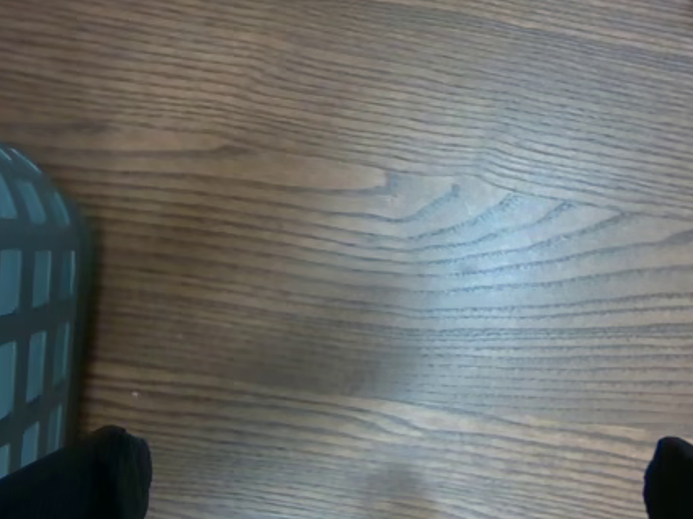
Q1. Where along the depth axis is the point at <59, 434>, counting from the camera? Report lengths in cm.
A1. around 24.8 cm

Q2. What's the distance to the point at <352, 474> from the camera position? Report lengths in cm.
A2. around 28.5 cm

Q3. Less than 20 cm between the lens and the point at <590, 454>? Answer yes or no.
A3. no

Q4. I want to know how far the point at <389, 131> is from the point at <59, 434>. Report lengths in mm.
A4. around 214 mm

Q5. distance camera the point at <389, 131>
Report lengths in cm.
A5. around 28.2 cm

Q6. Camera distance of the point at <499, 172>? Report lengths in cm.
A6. around 28.0 cm

